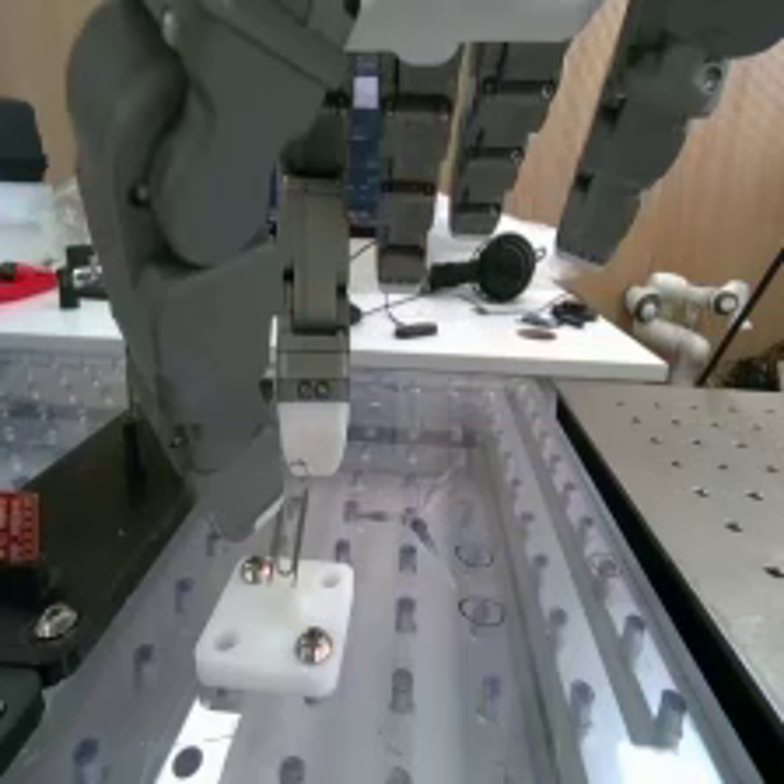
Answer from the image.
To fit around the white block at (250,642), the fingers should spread 3.8 centimeters.
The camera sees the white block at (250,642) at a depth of 13.3 centimeters.
